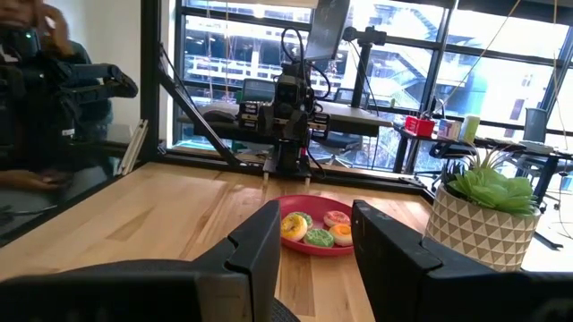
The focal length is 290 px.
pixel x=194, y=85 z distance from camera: 336.3 centimeters
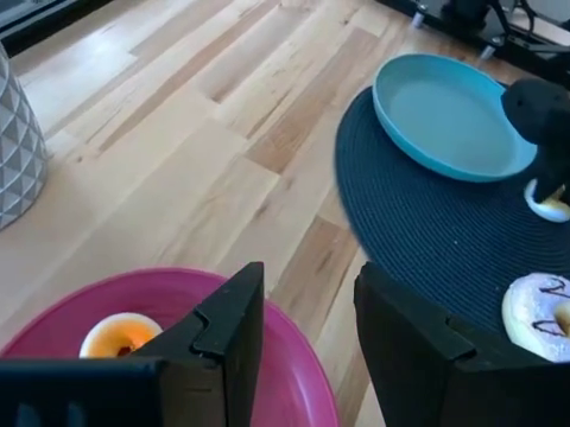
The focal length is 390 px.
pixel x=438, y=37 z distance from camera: 54.8 centimeters
